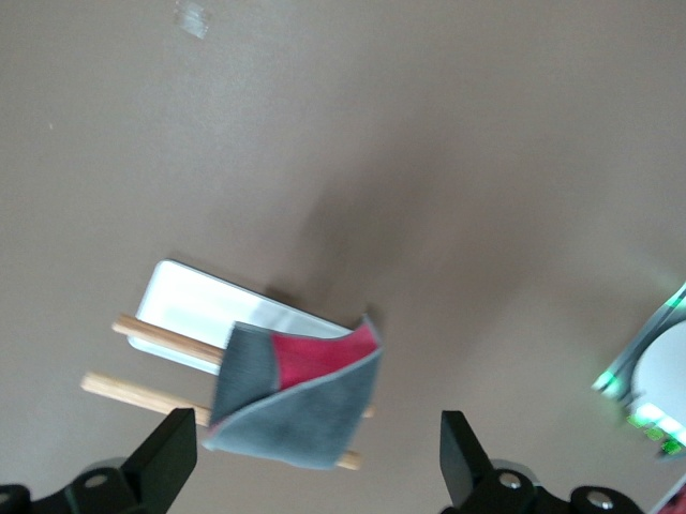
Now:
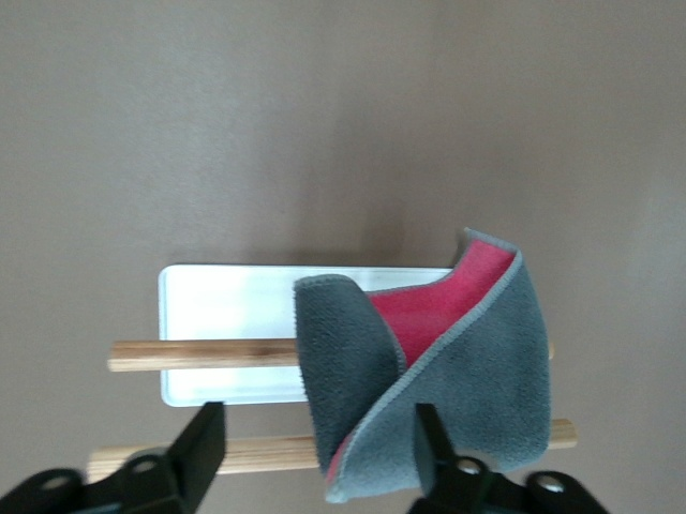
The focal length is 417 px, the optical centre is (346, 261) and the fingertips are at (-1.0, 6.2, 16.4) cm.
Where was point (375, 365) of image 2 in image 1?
[259, 385]
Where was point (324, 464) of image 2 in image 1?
[210, 427]
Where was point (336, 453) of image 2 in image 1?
[219, 424]
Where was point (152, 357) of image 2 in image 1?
[139, 331]
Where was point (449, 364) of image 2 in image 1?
[301, 400]
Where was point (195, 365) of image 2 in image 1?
[161, 344]
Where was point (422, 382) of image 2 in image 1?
[281, 404]
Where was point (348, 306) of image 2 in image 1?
[258, 349]
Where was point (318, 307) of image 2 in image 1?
[241, 344]
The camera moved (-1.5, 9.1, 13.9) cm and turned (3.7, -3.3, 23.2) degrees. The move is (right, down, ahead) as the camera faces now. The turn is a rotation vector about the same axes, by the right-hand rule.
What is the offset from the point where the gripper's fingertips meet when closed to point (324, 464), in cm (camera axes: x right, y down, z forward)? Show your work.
Same point in image 1: (210, 427)
Lens distortion: small, but there's too little parallax to triangulate reliably
Depth ≈ 18.5 cm
Right of the camera = (x − centre x) × depth / focal length = (324 − 346) × 18.5 / 417 = -1.0 cm
Down from the camera = (y − centre y) × depth / focal length = (464 − 261) × 18.5 / 417 = 9.0 cm
Offset = (right, down, depth) − fingertips = (-1.0, 9.0, 18.5) − (-1.0, 6.2, 16.4) = (0.0, 2.8, 2.1) cm
Between the fingers? no
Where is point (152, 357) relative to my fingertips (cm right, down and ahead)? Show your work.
Same point in image 1: (139, 331)
Lens distortion: small
Corrected for the turn = (139, 331) rotated by (-3.7, 3.3, -23.2) degrees = (213, 428)
Shift in y = 428 − 357 = 71 px
Pixels from centre = 428 − 261 = 167 px
Depth = (focal length × move down − pixels from centre × move ahead) / shift = (417 × 9.1 − 167 × 13.9) / 71 = (3794.7 − 2321.3) / 71 = 1473.4 / 71 = 20.8 cm
Right of the camera = (x − centre x) × depth / focal length = (152 − 346) × 20.8 / 417 = -9.7 cm
Down from the camera = (y − centre y) × depth / focal length = (357 − 261) × 20.8 / 417 = 4.8 cm
Offset = (right, down, depth) − fingertips = (-9.7, 4.8, 20.8) − (-1.0, 6.2, 16.4) = (-8.7, -1.4, 4.4) cm
Between the fingers? no
